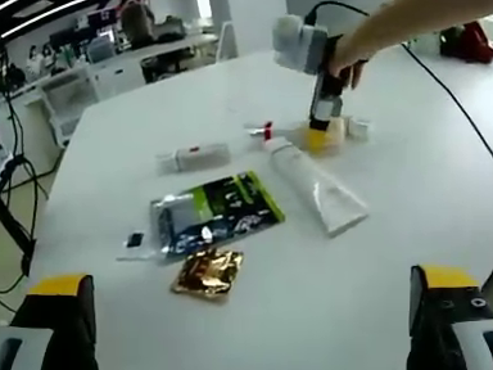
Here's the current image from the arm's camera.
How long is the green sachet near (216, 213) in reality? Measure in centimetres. about 16.1 centimetres
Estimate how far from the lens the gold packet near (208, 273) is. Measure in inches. about 10.1 inches
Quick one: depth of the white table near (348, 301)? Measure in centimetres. about 20.6 centimetres
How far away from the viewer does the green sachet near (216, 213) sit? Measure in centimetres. about 33.8 centimetres
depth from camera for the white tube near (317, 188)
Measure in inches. about 12.9 inches
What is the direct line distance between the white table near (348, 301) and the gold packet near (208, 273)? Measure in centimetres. about 14.1 centimetres
